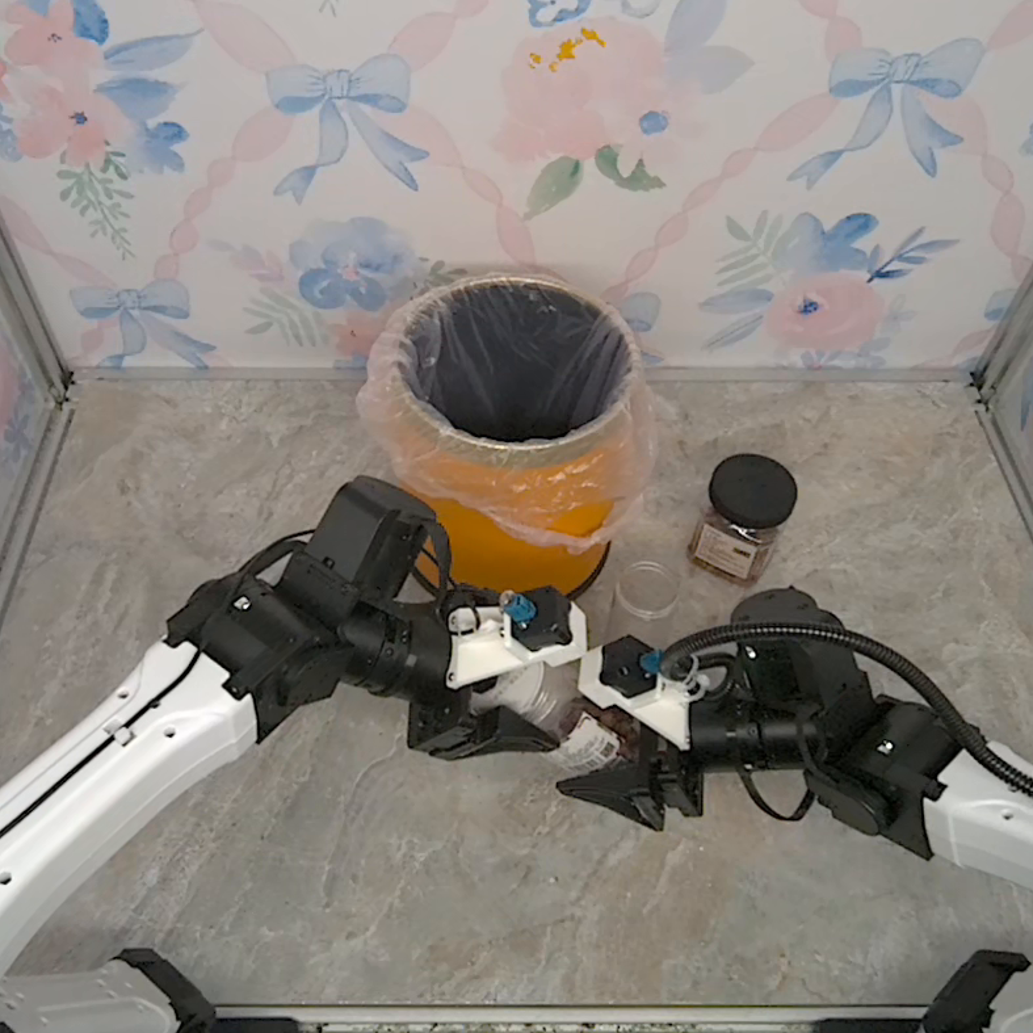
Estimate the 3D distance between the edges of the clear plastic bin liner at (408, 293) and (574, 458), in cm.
23.7
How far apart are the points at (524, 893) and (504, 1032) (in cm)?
10.7
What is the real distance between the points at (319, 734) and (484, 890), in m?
0.210
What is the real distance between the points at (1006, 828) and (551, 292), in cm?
59.5
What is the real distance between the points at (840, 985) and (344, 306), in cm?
86.4
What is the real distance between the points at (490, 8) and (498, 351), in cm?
32.4
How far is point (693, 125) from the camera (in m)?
1.015
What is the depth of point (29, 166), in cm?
103.7
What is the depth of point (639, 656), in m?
0.651
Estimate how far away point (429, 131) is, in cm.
101.4
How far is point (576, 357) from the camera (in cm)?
97.0
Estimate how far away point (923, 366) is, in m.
1.272
